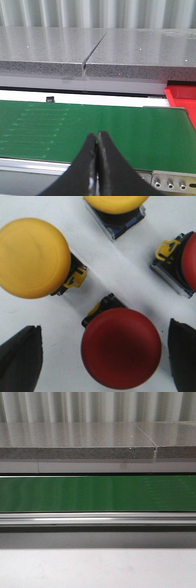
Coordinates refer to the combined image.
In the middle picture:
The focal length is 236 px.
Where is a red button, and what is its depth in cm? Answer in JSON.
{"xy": [122, 348], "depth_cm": 11.1}
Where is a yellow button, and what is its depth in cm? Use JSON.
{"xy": [30, 258], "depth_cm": 10.9}
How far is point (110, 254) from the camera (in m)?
0.184
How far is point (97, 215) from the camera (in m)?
0.159
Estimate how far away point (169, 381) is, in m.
0.187
